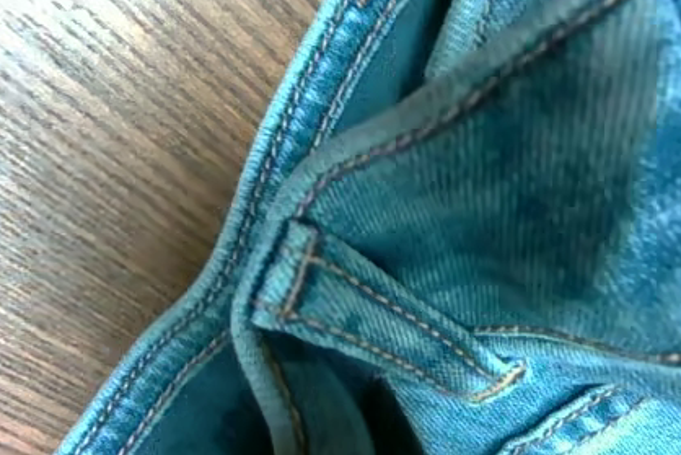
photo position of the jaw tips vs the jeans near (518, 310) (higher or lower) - lower
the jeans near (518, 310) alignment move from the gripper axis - 29mm to the right, 21mm up
